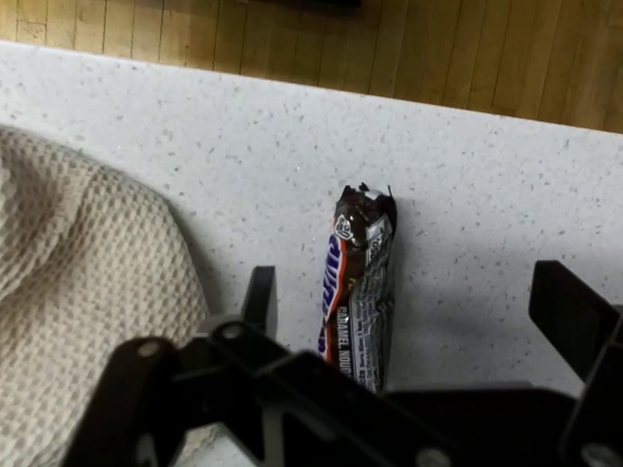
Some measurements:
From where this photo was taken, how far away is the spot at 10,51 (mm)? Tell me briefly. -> 207 millimeters from the camera.
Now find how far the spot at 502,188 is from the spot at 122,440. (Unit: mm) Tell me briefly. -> roughly 216 millimeters
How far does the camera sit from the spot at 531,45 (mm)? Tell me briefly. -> The depth is 1048 millimeters.
